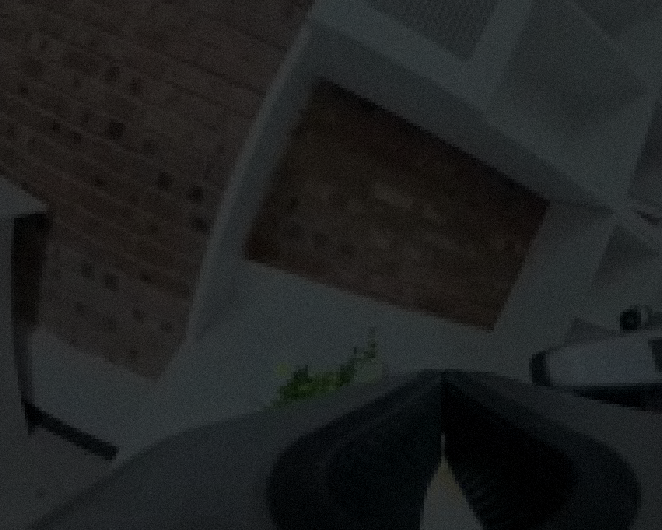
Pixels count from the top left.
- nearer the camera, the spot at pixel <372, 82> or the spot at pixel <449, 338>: spot at pixel <372, 82>
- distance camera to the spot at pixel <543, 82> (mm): 575
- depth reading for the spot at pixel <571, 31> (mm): 382
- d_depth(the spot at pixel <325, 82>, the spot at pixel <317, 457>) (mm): 592
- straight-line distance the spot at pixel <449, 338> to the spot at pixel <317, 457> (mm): 812
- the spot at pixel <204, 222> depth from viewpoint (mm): 754
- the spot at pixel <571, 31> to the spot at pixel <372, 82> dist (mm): 445
